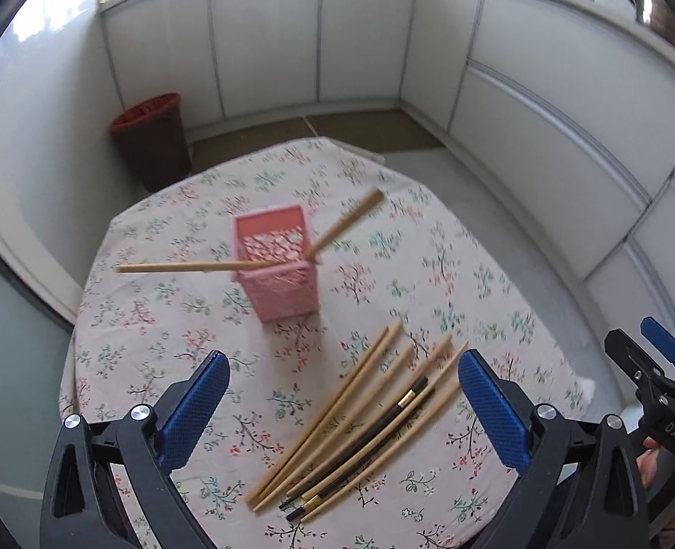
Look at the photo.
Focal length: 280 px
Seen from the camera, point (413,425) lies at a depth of 24.4 cm.
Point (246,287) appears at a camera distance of 23.8 cm.
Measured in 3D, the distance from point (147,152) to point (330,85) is 78.3 cm.
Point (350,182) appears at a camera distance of 44.6 cm.
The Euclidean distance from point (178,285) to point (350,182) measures 30.6 cm.
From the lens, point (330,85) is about 101.0 cm away.
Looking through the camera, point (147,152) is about 69.4 cm away.
